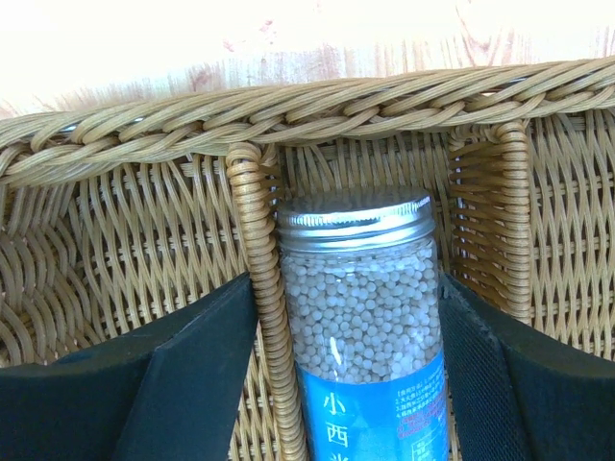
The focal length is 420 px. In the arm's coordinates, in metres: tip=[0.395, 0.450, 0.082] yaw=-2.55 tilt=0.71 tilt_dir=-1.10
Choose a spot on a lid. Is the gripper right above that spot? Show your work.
Lid: at (346, 220)
Spot straight below the gripper: (345, 282)
Gap right in the image ≈ -0.001 m
Gap up in the image ≈ 0.026 m
Image right, in the arm's axes = (cos(yaw), sin(yaw)) = (cos(-2.55), sin(-2.55)) = (-0.830, -0.558)
Image up, in the arm's axes = (-sin(yaw), cos(yaw)) = (0.558, -0.830)
Move = gap right × image right + gap up × image up = -0.001 × (-0.830, -0.558) + 0.026 × (0.558, -0.830) = (0.015, -0.021) m
New position = tip + move = (0.395, 0.450) + (0.015, -0.021) = (0.410, 0.429) m
Distance to move = √(0.015² + (-0.021)²) = 0.026 m
Lined up (within 0.02 m)? 0.026 ≥ 0.02, so no
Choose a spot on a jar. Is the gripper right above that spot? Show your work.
Jar: at (357, 242)
Spot straight below the gripper: (345, 282)
Gap right in the image ≈ 0.003 m
Gap up in the image ≈ 0.020 m
Image right, in the arm's axes = (cos(yaw), sin(yaw)) = (cos(-2.55), sin(-2.55)) = (-0.830, -0.558)
Image up, in the arm's axes = (-sin(yaw), cos(yaw)) = (0.558, -0.830)
Move = gap right × image right + gap up × image up = 0.003 × (-0.830, -0.558) + 0.020 × (0.558, -0.830) = (0.009, -0.018) m
New position = tip + move = (0.395, 0.450) + (0.009, -0.018) = (0.404, 0.432) m
Distance to move = √(0.009² + (-0.018)²) = 0.02012 m
Lined up (within 0.02 m)? 0.02012 ≥ 0.02, so no
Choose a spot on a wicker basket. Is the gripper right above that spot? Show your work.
Wicker basket: at (590, 162)
Spot straight below the gripper: (345, 282)
Gap right in the image ≈ 0.116 m
Gap up in the image ≈ 0.043 m
Image right, in the arm's axes = (cos(yaw), sin(yaw)) = (cos(-2.55), sin(-2.55)) = (-0.830, -0.558)
Image up, in the arm's axes = (-sin(yaw), cos(yaw)) = (0.558, -0.830)
Move = gap right × image right + gap up × image up = 0.116 × (-0.830, -0.558) + 0.043 × (0.558, -0.830) = (-0.072, -0.100) m
New position = tip + move = (0.395, 0.450) + (-0.072, -0.100) = (0.323, 0.350) m
Distance to move = √((-0.072)² + (-0.100)²) = 0.123 m
Lined up (within 0.02 m)? 0.123 ≥ 0.02, so no
